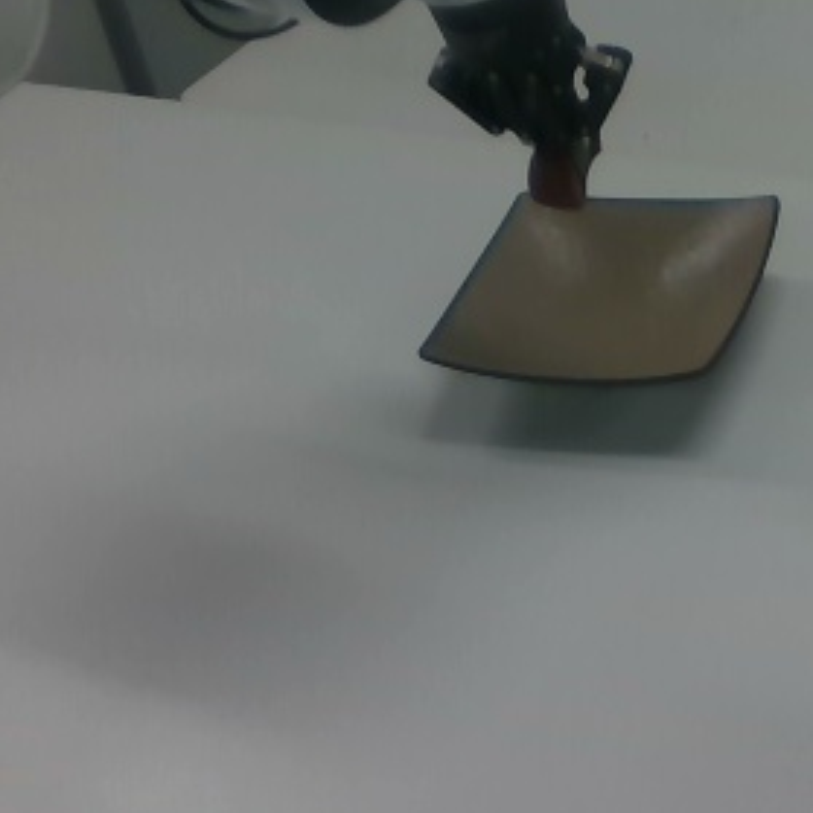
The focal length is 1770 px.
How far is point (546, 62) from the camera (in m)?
1.027
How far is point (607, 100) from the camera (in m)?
1.037
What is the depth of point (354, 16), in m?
0.862
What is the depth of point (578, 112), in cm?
107.2
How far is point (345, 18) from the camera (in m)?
0.861
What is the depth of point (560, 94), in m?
1.051
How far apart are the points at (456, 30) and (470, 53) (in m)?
0.018
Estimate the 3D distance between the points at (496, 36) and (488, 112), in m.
0.103
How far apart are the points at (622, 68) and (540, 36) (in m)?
0.058
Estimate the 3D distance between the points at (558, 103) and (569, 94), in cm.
1.7
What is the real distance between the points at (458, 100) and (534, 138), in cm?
5.3
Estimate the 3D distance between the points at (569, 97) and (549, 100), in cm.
2.4
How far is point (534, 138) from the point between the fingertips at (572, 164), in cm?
3.8
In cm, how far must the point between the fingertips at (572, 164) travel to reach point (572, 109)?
5.2
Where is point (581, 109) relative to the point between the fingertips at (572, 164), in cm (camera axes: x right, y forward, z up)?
0.6, -4.8, 3.1
